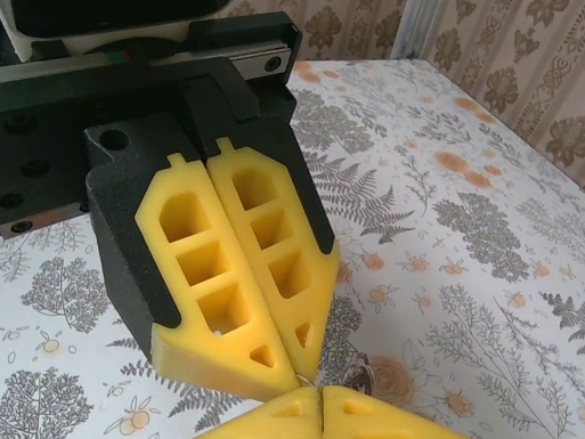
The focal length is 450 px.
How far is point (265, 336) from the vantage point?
0.105m

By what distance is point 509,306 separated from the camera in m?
0.384

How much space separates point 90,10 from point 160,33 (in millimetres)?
25

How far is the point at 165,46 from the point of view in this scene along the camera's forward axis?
128 millimetres

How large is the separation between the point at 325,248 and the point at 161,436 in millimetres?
209

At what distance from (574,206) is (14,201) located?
0.573 metres

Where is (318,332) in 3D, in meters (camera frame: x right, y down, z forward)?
(0.007, 0.029, 0.113)

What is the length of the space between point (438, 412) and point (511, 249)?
214 mm

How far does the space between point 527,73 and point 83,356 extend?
0.668 metres

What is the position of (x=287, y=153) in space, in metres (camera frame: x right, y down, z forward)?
(-0.001, -0.018, 0.123)

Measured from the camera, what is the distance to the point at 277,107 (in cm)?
15.7

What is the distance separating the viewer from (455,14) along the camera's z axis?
0.753 m

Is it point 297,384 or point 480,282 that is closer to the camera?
point 297,384

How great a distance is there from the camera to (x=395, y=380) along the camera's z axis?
0.314m

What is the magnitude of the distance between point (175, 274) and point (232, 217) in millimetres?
20

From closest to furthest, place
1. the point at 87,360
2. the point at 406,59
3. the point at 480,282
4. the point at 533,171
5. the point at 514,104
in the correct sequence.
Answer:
the point at 87,360 → the point at 480,282 → the point at 533,171 → the point at 514,104 → the point at 406,59

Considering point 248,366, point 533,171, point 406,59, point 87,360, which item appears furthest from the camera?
point 406,59

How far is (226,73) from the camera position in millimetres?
125

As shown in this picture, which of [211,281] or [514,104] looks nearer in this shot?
[211,281]

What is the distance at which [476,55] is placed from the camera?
2.375ft

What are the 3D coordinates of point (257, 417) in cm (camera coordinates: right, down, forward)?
(-0.6, 3.4, 7.5)

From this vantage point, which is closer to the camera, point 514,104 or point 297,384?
point 297,384

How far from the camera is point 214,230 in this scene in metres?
0.107
